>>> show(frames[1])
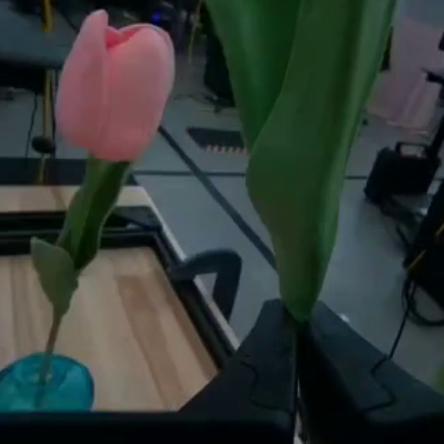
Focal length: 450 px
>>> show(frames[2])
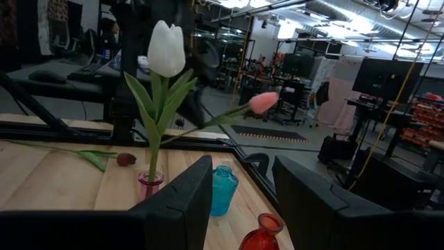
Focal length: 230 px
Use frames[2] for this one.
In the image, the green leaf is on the left.
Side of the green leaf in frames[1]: left.
